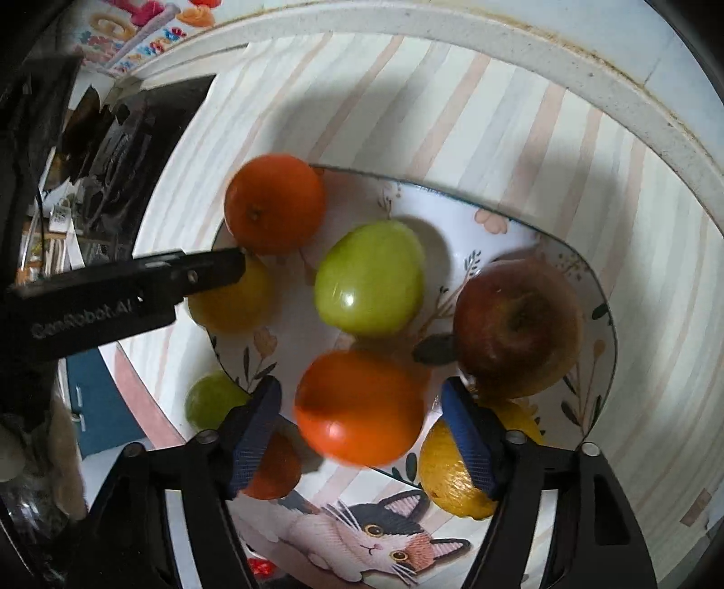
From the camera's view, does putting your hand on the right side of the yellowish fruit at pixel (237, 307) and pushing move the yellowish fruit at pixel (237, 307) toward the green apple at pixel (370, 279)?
no
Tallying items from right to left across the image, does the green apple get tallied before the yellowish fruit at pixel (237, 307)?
yes
